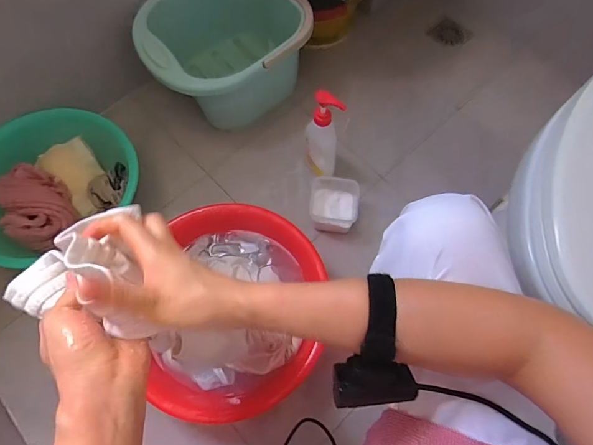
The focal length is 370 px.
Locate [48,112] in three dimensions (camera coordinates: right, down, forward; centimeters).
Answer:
(-55.3, -24.8, 85.9)

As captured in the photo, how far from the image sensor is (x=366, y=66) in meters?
1.040

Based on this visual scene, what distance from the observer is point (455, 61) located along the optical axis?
3.431 ft

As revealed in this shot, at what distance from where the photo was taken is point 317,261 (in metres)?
0.708

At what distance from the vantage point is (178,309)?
29.7 cm

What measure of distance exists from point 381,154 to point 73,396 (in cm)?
80.3

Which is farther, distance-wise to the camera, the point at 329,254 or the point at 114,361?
the point at 329,254

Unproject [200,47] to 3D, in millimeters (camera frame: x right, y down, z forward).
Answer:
(-253, -468, 1008)

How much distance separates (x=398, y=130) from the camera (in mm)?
971

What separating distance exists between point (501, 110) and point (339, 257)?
536mm

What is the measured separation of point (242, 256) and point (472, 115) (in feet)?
2.189

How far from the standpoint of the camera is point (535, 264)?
435mm

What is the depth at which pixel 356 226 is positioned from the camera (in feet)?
2.812

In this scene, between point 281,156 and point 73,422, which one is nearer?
point 73,422

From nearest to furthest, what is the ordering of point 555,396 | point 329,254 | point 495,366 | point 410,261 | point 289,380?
1. point 555,396
2. point 495,366
3. point 410,261
4. point 289,380
5. point 329,254

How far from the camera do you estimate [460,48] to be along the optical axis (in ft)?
3.488

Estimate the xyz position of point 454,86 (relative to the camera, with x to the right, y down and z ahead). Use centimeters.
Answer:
(43.6, -37.6, 101.2)

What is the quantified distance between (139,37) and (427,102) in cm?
72.4

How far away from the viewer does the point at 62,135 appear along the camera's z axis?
90.1 centimetres

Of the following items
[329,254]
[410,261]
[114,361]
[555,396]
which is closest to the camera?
[555,396]

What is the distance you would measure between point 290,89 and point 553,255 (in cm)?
78.9

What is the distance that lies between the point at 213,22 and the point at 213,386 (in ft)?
2.841
